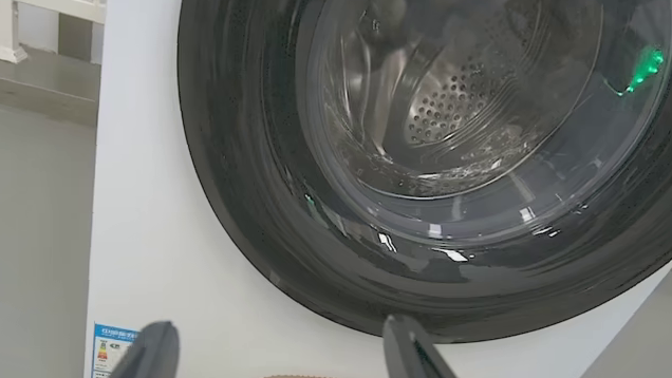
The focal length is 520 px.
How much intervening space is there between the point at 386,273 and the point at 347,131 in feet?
0.440

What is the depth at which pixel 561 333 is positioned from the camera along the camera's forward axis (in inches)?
23.17

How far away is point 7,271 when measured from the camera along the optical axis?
0.696 metres

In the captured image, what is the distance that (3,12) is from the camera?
1107 millimetres

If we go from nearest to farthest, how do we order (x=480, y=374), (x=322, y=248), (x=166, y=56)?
1. (x=166, y=56)
2. (x=322, y=248)
3. (x=480, y=374)

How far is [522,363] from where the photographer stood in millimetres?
608

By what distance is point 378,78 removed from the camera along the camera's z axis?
46.7cm

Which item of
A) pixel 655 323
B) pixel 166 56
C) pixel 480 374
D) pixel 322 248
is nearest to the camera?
pixel 166 56

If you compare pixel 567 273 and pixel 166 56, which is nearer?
pixel 166 56

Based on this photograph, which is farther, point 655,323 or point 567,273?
point 655,323

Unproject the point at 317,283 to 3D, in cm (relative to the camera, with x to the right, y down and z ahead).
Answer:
(-1.7, 8.8, 47.4)

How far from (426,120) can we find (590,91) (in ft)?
0.470

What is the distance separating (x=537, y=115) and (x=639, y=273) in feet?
0.569

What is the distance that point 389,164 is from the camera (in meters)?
0.503

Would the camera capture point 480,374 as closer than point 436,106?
No

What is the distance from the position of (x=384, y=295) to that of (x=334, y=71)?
206mm

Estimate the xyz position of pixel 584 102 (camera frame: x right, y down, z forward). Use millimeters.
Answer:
(222, -75, 493)

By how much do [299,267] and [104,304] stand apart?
0.649 feet

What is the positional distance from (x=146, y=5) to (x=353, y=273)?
10.86 inches

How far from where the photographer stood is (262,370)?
1.835 feet

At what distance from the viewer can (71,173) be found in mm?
977

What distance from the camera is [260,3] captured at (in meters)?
0.366

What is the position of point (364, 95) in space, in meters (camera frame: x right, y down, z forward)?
(0.024, -0.079, 0.469)
